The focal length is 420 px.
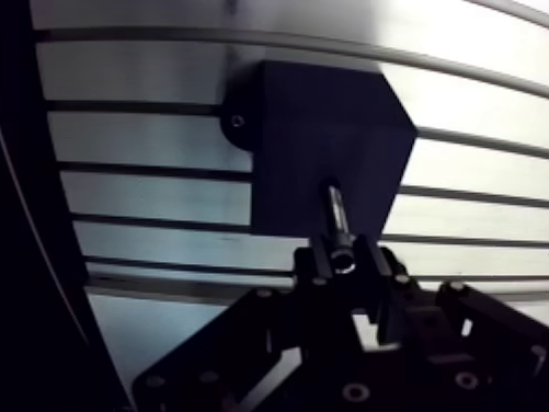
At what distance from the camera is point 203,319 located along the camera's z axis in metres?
0.379

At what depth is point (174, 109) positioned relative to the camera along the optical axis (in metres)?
0.258

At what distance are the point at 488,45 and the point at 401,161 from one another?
110 mm

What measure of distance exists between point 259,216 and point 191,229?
0.385ft

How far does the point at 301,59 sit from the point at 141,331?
11.90 inches

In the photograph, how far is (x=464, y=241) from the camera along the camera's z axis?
1.130ft

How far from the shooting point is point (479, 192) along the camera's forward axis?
30.5cm

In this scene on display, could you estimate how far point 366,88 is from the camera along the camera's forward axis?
22.0 centimetres

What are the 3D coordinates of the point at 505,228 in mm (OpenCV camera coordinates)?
(206, 19, 334)

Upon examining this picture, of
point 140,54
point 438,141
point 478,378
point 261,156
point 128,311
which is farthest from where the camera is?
point 128,311

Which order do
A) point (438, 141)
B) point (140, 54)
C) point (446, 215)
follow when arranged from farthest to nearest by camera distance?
1. point (446, 215)
2. point (438, 141)
3. point (140, 54)

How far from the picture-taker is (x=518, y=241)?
13.81 inches

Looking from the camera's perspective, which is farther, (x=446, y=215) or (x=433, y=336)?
(x=446, y=215)

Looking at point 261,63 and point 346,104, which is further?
point 261,63

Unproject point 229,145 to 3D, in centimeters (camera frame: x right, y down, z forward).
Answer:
(-2.9, -4.0, 27.2)

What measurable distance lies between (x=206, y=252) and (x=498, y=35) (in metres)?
0.270

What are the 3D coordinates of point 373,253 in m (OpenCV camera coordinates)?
(0.038, 0.018, 0.157)

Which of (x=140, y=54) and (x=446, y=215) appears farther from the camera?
(x=446, y=215)

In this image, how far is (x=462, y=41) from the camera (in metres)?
0.225

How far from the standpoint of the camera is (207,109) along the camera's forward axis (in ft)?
0.848

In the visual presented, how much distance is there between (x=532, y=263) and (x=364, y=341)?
0.196m

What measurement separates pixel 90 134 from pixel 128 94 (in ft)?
0.141

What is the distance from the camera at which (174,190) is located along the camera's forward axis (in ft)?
0.969
